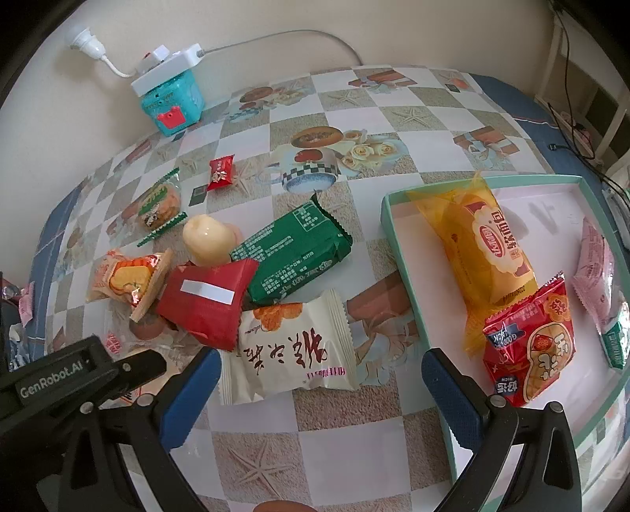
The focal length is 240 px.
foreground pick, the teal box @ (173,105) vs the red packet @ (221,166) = red packet
